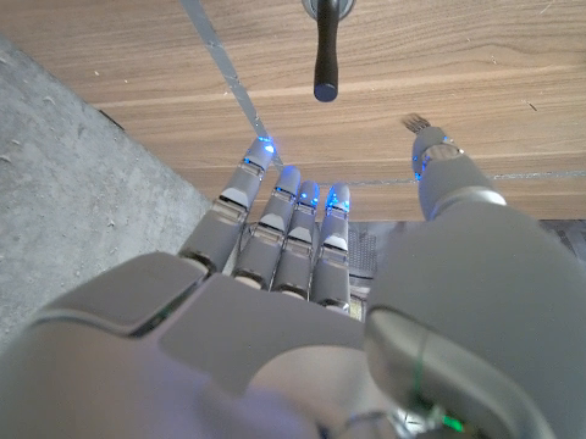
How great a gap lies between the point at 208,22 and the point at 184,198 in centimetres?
40.3

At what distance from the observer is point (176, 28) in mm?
291

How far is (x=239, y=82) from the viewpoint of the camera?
346mm

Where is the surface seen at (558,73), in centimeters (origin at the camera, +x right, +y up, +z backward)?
(29.8, 15.1, -28.5)

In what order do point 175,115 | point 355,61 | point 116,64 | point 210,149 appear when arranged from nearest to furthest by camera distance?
point 355,61 < point 116,64 < point 175,115 < point 210,149

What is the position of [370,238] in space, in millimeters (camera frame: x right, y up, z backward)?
(232, -53, -787)

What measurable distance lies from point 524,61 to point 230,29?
31.1 cm

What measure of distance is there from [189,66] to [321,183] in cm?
32.1

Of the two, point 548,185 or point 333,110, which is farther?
point 548,185

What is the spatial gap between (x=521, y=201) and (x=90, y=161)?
840 mm

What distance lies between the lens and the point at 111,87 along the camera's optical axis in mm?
377

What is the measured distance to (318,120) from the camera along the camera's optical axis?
39.5cm

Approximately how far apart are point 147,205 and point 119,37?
274 mm

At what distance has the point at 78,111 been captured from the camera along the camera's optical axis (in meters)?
0.402

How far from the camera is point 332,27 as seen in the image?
0.184 metres

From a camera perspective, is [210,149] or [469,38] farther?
[210,149]

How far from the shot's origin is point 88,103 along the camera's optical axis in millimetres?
413

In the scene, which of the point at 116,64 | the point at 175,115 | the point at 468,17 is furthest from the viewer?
the point at 175,115

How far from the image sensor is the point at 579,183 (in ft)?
1.627

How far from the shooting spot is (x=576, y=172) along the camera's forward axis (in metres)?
0.462

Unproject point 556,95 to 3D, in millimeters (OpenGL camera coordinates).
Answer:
(325, 141, -313)

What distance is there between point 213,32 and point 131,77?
5.38 inches
